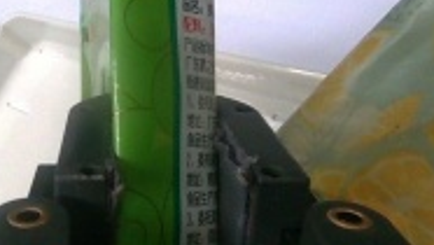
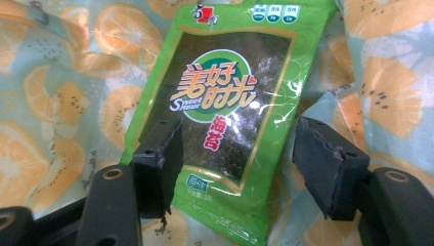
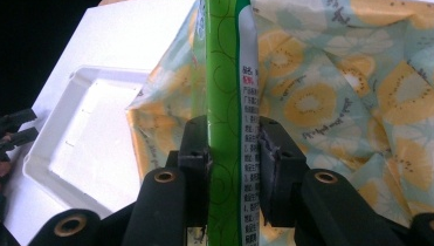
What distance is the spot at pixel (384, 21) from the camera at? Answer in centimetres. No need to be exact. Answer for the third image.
Depth: 14 centimetres.
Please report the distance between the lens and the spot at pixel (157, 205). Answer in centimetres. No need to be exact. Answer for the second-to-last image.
The depth is 8 centimetres.
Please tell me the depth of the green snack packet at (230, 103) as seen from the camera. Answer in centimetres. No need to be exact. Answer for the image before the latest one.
Close to 13 centimetres.
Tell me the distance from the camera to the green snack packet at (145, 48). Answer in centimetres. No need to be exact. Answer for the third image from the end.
Somewhere near 8 centimetres.
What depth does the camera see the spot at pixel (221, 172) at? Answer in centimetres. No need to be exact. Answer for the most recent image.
Its depth is about 8 centimetres.
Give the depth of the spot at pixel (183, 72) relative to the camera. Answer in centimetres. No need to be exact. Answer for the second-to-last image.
15 centimetres or so.
